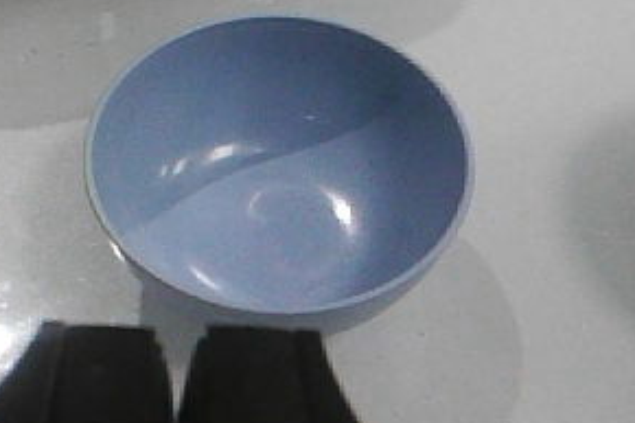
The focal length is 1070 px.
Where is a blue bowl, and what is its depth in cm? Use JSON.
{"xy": [279, 165], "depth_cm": 43.1}
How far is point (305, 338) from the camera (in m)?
0.11
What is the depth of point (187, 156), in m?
0.43
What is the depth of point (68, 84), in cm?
47.4
